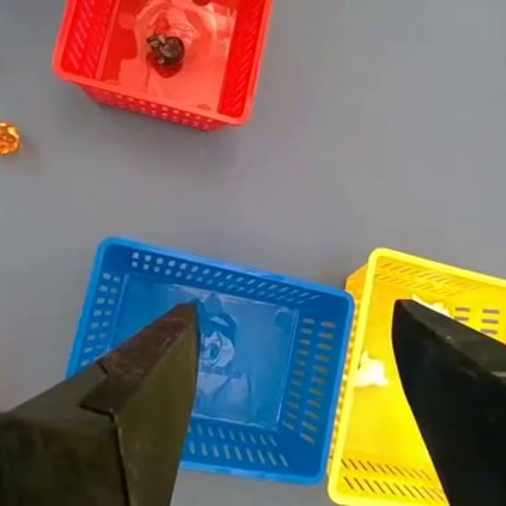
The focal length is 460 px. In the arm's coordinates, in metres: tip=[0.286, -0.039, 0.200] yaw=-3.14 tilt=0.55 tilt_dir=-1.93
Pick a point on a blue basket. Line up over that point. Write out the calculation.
Blue basket: at (211, 357)
Going straight down, the gripper lands at: (200, 323)
Offset right in the image: about 0.007 m
Offset up in the image: about -0.023 m
Image right, in the arm's axes = (cos(yaw), sin(yaw)) = (cos(-3.14), sin(-3.14)) = (-1.000, -0.002)
Image up, in the arm's axes = (-sin(yaw), cos(yaw)) = (0.002, -1.000)
Move = offset right * image right + offset up * image up = 0.007 * (-1.000, -0.002) + (-0.023) * (0.002, -1.000) = (-0.007, 0.023) m
Goal = tip + move = (0.286, -0.039) + (-0.007, 0.023) = (0.279, -0.016) m
Distance to move = sqrt((-0.007)^2 + 0.023^2) = 0.024 m
Lined up to begin with (within 0.02 m)? 0.024 >= 0.02, so no
